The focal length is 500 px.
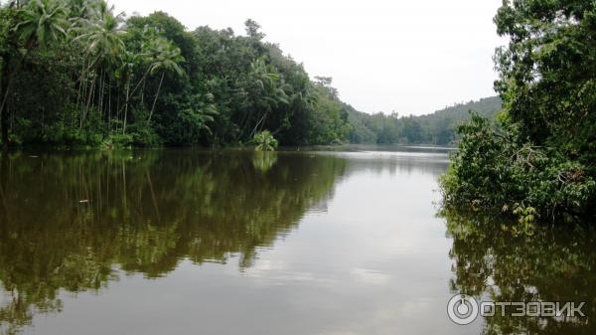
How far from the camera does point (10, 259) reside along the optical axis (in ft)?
22.7

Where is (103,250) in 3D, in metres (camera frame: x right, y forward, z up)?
(-3.03, 7.77, -1.29)

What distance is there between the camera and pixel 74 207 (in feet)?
37.5

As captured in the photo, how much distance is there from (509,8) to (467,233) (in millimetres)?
6354

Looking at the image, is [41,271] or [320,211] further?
[320,211]

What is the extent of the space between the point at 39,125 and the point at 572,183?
3279 cm

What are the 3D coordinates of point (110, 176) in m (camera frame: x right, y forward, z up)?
(-6.90, 18.34, -0.33)

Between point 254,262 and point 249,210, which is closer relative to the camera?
point 254,262

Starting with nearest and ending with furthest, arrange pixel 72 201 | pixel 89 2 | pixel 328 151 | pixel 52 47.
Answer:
pixel 72 201, pixel 52 47, pixel 89 2, pixel 328 151

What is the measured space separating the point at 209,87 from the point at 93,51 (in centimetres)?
1743

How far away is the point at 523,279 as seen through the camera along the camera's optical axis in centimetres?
724

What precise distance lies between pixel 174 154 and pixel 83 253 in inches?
1136

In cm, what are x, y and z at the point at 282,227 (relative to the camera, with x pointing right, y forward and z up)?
(-33, 1062, -127)

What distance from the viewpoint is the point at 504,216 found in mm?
12922

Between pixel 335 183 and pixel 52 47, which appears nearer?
pixel 335 183

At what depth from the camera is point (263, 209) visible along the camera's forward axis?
12.7 meters

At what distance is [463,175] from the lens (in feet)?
42.7

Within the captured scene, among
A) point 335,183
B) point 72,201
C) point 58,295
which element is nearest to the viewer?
point 58,295

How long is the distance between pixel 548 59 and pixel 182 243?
8951 millimetres

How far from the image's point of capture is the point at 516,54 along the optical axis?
12539 millimetres

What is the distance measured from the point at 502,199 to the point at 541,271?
4.73 metres

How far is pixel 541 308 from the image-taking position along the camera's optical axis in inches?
237

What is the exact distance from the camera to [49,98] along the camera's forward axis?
32625mm
